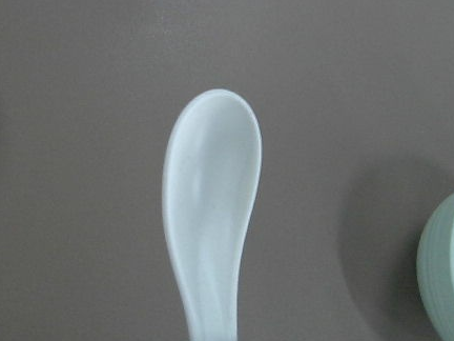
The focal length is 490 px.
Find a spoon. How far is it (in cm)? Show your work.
Pixel: (213, 154)
Edges: (162, 218), (246, 228)
Span in the image = √((246 - 162)² + (228 - 218)²) = 85 px
Physical span ≈ 3.0 cm
Depth = focal length · physical span / span in the image = 490 · 3.0 / 85 = 17.3 cm
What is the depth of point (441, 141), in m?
0.376
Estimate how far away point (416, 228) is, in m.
0.343
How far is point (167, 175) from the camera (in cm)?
17.6
